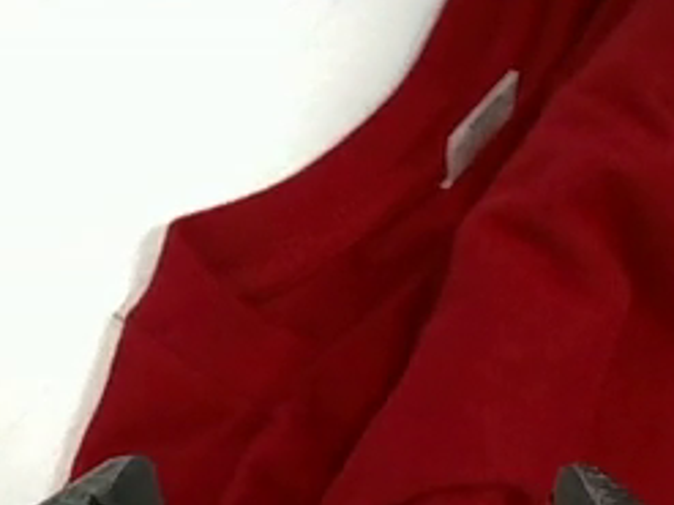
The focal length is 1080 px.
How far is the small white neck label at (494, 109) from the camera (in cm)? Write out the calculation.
Real size ≈ 3.0 cm
Edge pixels: (446, 166), (520, 79)
Size in the image = √((520 - 446)² + (166 - 79)²) = 114 px
Distance = focal length · real size / size in the image = 1080 · 3.0 / 114 = 28.4 cm
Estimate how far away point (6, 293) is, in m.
0.258
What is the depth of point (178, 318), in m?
0.253
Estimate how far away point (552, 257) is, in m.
0.213
